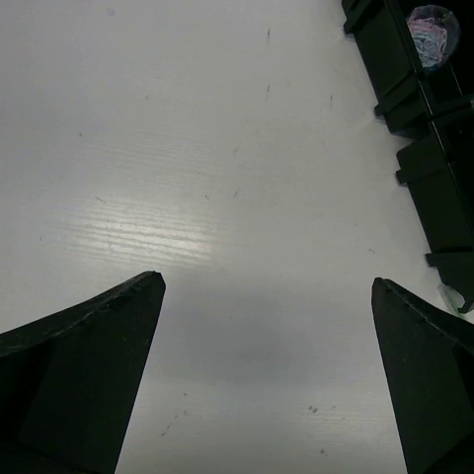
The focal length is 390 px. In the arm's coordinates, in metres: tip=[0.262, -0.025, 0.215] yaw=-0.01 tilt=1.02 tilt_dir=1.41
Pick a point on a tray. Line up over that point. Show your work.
Tray: pixel (438, 197)
Where the gripper would land: (218, 284)
Error right in the picture ~ 0.189 m
Error up in the picture ~ 0.081 m
Picture right, in the arm's axes = (cos(yaw), sin(yaw)) = (cos(-0.01), sin(-0.01)) = (1.000, -0.010)
Picture up, in the arm's axes = (-sin(yaw), cos(yaw)) = (0.010, 1.000)
Move = error right * picture right + error up * picture up = 0.189 * (1.000, -0.010) + 0.081 * (0.010, 1.000) = (0.190, 0.079) m
Goal = tip + move = (0.262, -0.025) + (0.190, 0.079) = (0.452, 0.054) m
Distance to move = sqrt(0.190**2 + 0.079**2) = 0.206 m
Lined up before moving (within 0.02 m)? 0.206 >= 0.02, so no
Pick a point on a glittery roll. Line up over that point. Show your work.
Glittery roll: pixel (432, 25)
Where the gripper would land: (218, 284)
Error right in the picture ~ 0.184 m
Error up in the picture ~ 0.243 m
Picture right, in the arm's axes = (cos(yaw), sin(yaw)) = (cos(-0.01), sin(-0.01)) = (1.000, -0.010)
Picture up, in the arm's axes = (-sin(yaw), cos(yaw)) = (0.010, 1.000)
Move = error right * picture right + error up * picture up = 0.184 * (1.000, -0.010) + 0.243 * (0.010, 1.000) = (0.186, 0.241) m
Goal = tip + move = (0.262, -0.025) + (0.186, 0.241) = (0.448, 0.216) m
Distance to move = sqrt(0.186**2 + 0.241**2) = 0.304 m
Lined up before moving (within 0.02 m)? 0.304 >= 0.02, so no
